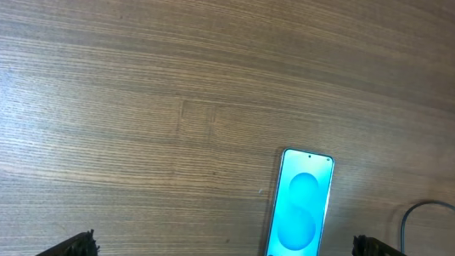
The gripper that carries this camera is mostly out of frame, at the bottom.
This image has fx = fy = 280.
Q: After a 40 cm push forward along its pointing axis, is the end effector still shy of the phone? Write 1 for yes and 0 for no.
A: 0
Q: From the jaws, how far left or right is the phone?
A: Right by 8.8 cm
